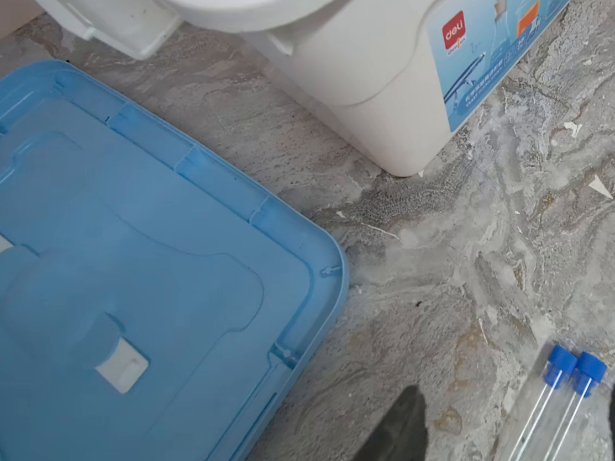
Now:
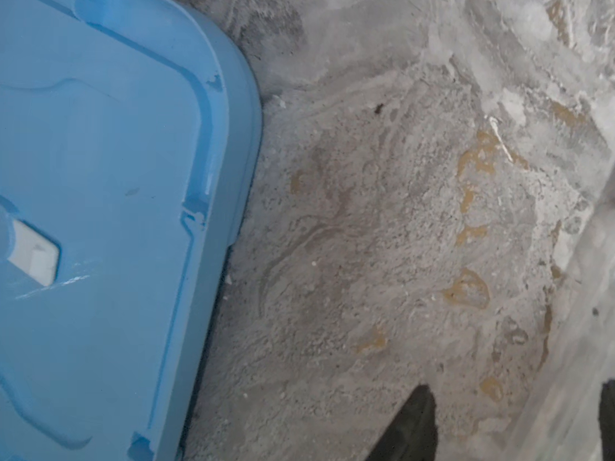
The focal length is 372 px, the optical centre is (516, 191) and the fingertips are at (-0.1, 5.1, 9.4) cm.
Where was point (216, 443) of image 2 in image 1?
out of view
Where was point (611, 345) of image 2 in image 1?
out of view
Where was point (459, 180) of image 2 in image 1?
[456, 351]
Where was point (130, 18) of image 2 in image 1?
[279, 227]
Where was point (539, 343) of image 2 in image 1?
out of view
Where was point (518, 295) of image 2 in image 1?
[480, 427]
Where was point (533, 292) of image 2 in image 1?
[489, 425]
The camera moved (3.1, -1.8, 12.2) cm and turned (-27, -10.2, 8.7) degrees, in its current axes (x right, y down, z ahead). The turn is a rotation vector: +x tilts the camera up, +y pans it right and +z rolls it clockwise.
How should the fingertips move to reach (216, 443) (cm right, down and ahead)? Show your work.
Same point in image 1: out of view, so can't triangulate
Estimated depth ~ 16.0 cm
Right of the camera ~ -12.9 cm
Down from the camera ~ 10.1 cm
Offset = (right, down, depth) - fingertips = (-12.9, 10.1, 16.0) - (-0.1, 5.1, 9.4) = (-12.8, 5.0, 6.6) cm
If I closed now, would that point be between the fingertips? no
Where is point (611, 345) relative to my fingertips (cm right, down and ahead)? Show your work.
Same point in image 1: out of view, so can't triangulate
Estimated depth ~ 11.9 cm
Right of the camera ~ 3.1 cm
Down from the camera ~ 4.6 cm
Offset = (right, down, depth) - fingertips = (3.1, 4.6, 11.9) - (-0.1, 5.1, 9.4) = (3.2, -0.5, 2.5) cm
If I closed now, would that point be between the fingertips? no
